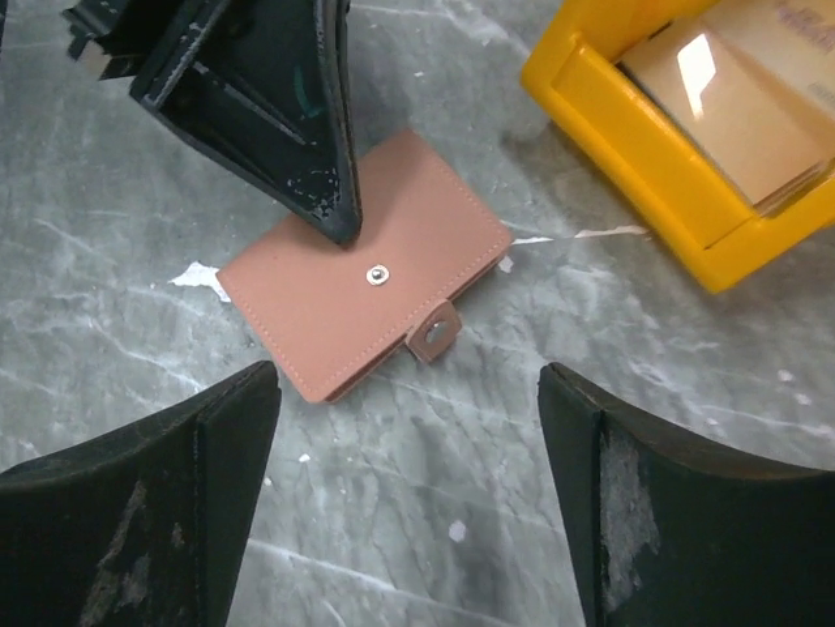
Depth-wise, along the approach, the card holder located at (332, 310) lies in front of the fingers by 0.046 m.
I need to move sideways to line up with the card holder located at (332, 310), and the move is 0.035 m left.
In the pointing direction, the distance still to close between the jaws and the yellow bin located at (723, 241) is 0.051 m.
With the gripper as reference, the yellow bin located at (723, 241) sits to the right.
